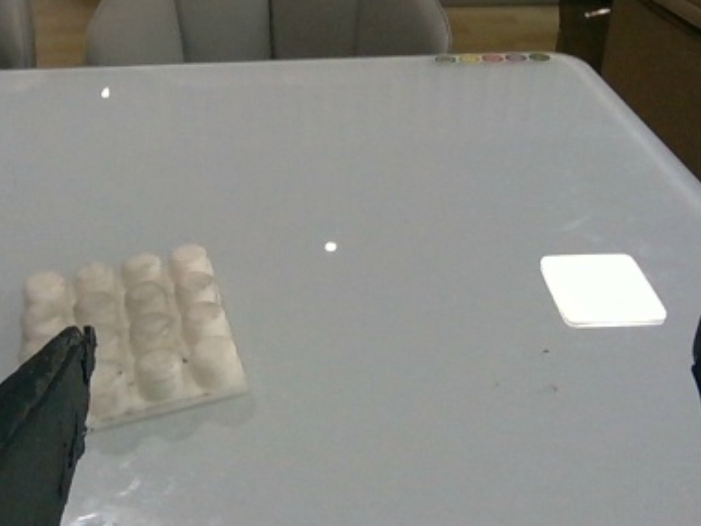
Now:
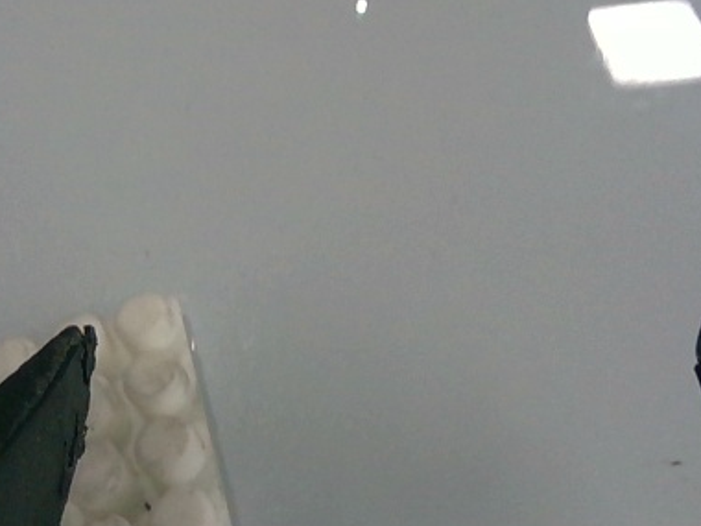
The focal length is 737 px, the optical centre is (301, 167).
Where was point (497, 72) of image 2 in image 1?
[438, 161]
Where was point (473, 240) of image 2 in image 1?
[418, 242]
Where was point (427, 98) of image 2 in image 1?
[389, 172]
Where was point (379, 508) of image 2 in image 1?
[347, 369]
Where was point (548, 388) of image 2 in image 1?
[466, 314]
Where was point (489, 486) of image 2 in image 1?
[424, 360]
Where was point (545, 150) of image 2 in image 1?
[469, 200]
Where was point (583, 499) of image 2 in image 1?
[487, 367]
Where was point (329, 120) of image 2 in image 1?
[319, 179]
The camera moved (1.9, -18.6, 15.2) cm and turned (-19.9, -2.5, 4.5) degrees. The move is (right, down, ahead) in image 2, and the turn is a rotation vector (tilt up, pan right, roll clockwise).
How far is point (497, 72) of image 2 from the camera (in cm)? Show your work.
Match in image 1: (438, 161)
Lens distortion: small
With the camera's turn undone = (438, 161) rotated by (19.9, 2.5, -4.5) degrees = (471, -121)
Shift in y = -121 - 72 = -193 px
Pixels from centre = -121 - 167 = -288 px
Depth = (focal length × move down - pixels from centre × move ahead) / shift = (737 × (-18.6) - (-288) × 15.2) / (-193) = (-13708.2 - (-4377.6)) / (-193) = -9330.6 / (-193) = 48.3 cm
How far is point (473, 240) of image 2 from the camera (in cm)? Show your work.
Match in image 1: (418, 242)
Lens distortion: small
With the camera's turn undone = (418, 242) rotated by (19.9, 2.5, -4.5) degrees = (451, -29)
Shift in y = -29 - 240 = -269 px
Pixels from centre = -29 - 167 = -196 px
Depth = (focal length × move down - pixels from centre × move ahead) / shift = (737 × (-18.6) - (-196) × 15.2) / (-269) = (-13708.2 - (-2979.2)) / (-269) = -10729 / (-269) = 39.9 cm
